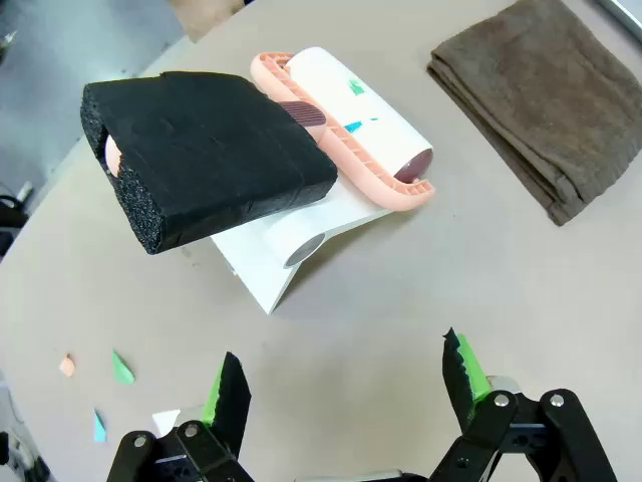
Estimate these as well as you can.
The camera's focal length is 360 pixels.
the point at (272, 342) depth estimate (centimetres): 24
the point at (595, 300) distance to camera (centimetres): 22
camera-to-point at (294, 460) distance (centimetres): 23
the point at (615, 305) depth (from camera) (centimetres): 21
point-to-point distance the point at (294, 460)–the point at (615, 305) (centimetres): 27
line length the point at (595, 300) to the point at (442, 432) (centimetres): 15
camera-to-point at (563, 244) distance (centimetres): 22
